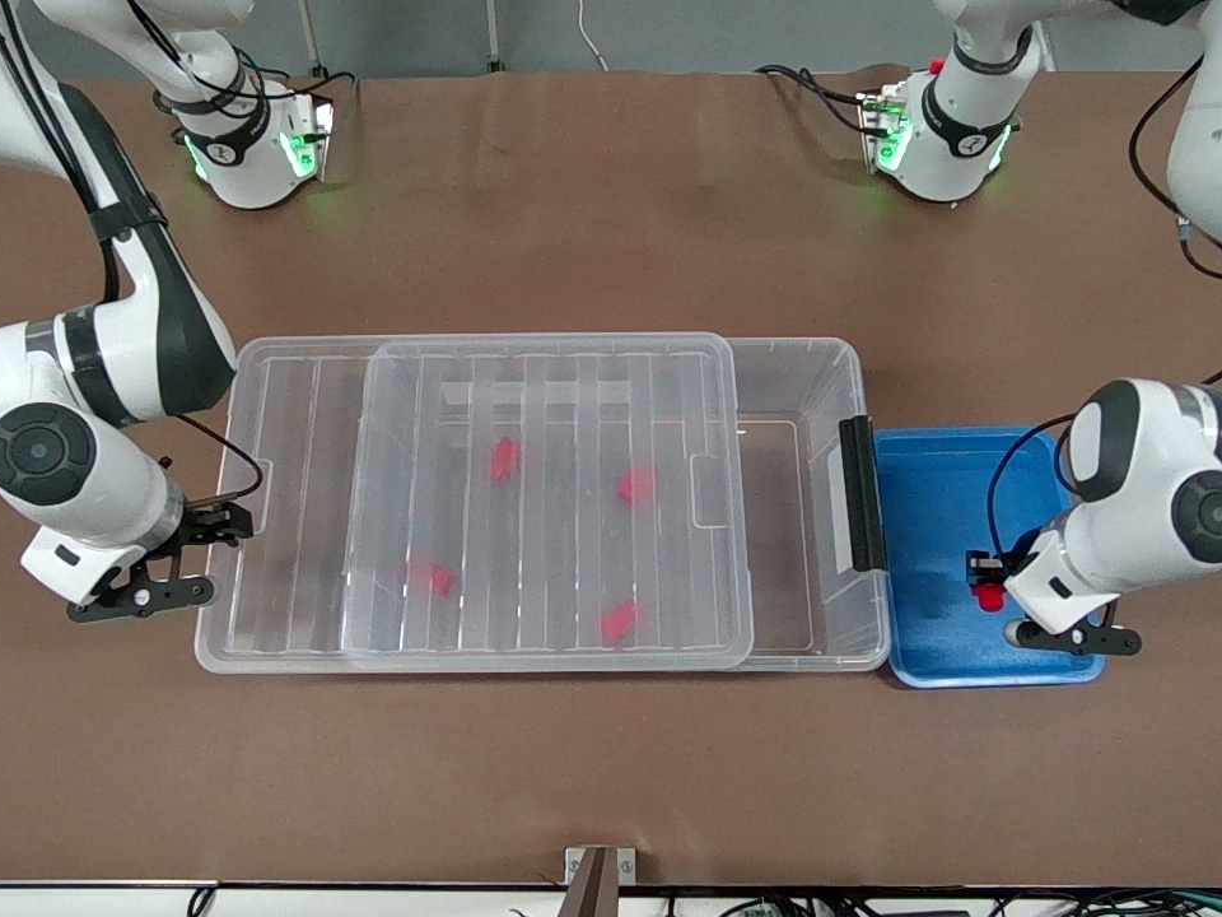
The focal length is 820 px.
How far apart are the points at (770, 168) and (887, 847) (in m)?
0.991
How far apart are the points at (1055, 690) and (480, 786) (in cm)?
72.1
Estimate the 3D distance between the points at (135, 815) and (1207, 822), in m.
1.282
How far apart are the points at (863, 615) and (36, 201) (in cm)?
140.3
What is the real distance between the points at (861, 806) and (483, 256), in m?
0.923
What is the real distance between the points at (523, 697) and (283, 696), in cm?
30.6
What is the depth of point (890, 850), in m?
0.971
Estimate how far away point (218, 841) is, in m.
0.984
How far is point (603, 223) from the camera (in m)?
1.272
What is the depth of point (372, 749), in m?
1.017
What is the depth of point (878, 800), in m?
0.991
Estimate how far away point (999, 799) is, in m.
0.988
